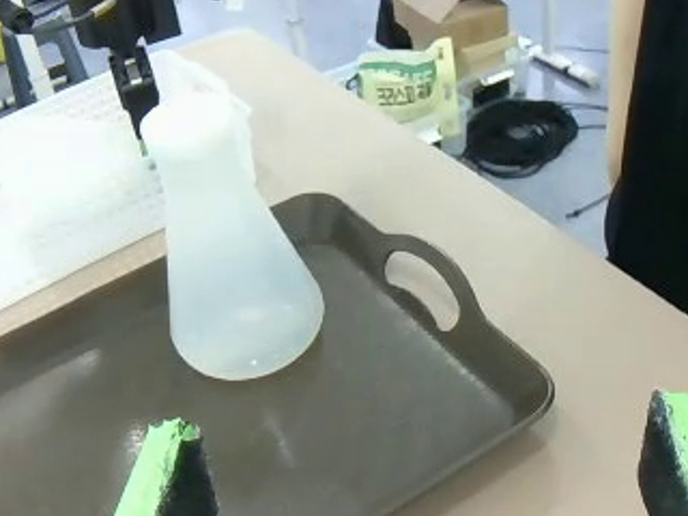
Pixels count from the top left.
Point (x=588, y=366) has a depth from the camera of 46.2 cm.
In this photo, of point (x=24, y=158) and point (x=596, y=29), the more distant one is point (x=596, y=29).
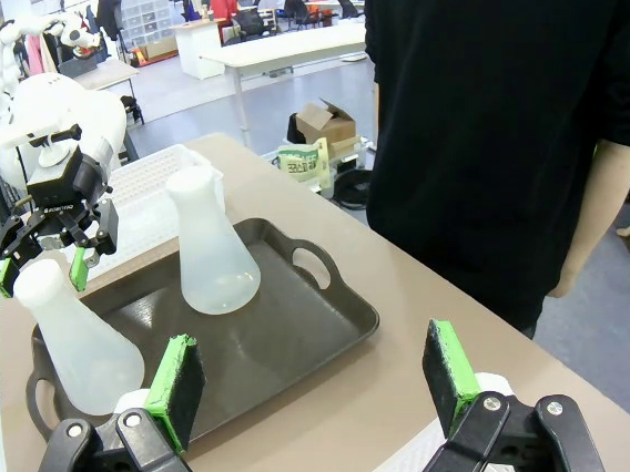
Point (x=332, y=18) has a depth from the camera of 611.2 cm.
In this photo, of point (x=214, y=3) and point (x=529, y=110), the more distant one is point (x=214, y=3).
